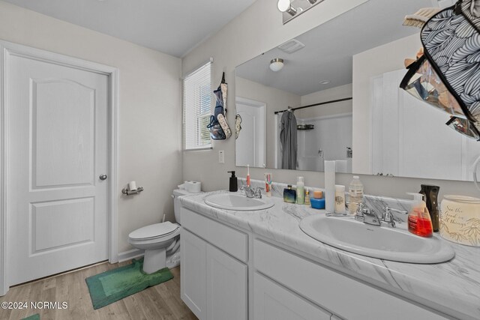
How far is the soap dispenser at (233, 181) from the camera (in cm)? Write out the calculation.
Endpoints: (232, 170), (233, 192)
Actual size ≈ 17.8 cm
Apparent size = √((233 - 232)² + (192 - 170)²) = 22 px
Focal length ≈ 220 px
Distance from the camera = focal length × actual size / apparent size = 220 × 17.8 / 22 = 178.0 cm
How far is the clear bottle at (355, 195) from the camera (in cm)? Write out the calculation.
Endpoints: (356, 175), (355, 214)
Actual size ≈ 18.6 cm
Apparent size = √((356 - 355)² + (214 - 175)²) = 39 px
Distance from the camera = focal length × actual size / apparent size = 220 × 18.6 / 39 = 104.9 cm
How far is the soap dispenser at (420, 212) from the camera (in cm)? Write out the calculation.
Endpoints: (420, 193), (420, 236)
Actual size ≈ 15.6 cm
Apparent size = 236 - 193 = 43 px
Distance from the camera = focal length × actual size / apparent size = 220 × 15.6 / 43 = 79.8 cm
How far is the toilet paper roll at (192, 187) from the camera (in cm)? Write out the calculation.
Endpoints: (183, 186), (201, 186)
Actual size ≈ 18.5 cm
Apparent size = 201 - 183 = 18 px
Distance from the camera = focal length × actual size / apparent size = 220 × 18.5 / 18 = 226.1 cm
